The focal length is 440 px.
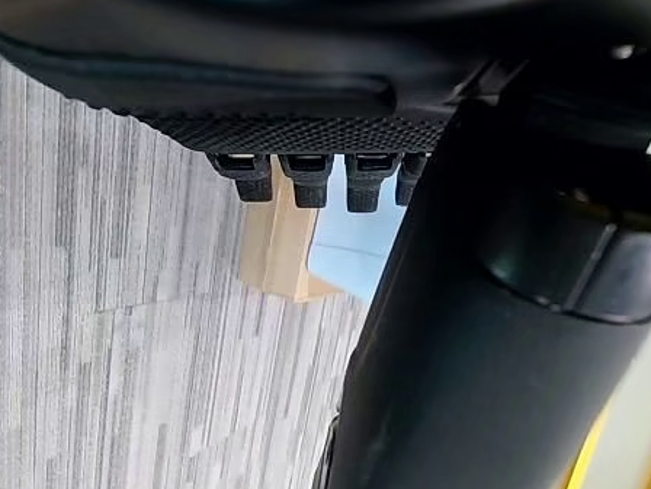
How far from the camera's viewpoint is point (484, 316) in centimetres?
5.5

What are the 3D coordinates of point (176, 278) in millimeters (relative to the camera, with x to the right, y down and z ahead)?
(-320, 75, 970)

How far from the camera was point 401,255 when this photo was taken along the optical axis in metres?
0.064

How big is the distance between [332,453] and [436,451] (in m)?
0.027

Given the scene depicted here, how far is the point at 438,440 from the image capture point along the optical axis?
0.063 meters

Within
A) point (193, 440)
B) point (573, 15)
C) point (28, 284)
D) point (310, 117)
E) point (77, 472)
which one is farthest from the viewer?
point (193, 440)

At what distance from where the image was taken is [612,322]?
0.170 ft

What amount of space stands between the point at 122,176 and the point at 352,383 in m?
0.825

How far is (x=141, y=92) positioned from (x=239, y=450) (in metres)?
1.485

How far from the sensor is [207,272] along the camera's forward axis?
1045 mm

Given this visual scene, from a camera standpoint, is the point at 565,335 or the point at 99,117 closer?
the point at 565,335

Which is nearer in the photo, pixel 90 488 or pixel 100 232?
pixel 100 232

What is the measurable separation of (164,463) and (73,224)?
2.222 ft

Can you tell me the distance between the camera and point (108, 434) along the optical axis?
941 millimetres

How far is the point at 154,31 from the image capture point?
0.169ft

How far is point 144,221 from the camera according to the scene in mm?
865

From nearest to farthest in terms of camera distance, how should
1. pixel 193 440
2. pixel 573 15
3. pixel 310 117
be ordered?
1. pixel 573 15
2. pixel 310 117
3. pixel 193 440

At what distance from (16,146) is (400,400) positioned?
2.529ft

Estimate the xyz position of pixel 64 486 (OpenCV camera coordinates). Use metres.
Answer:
(-0.512, 0.478, 0.892)

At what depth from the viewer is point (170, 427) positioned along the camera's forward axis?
109.3 cm

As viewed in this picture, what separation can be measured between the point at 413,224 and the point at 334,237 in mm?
891

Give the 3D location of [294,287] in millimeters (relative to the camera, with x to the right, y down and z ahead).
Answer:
(-68, 100, 1009)

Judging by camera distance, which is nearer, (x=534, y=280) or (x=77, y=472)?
(x=534, y=280)
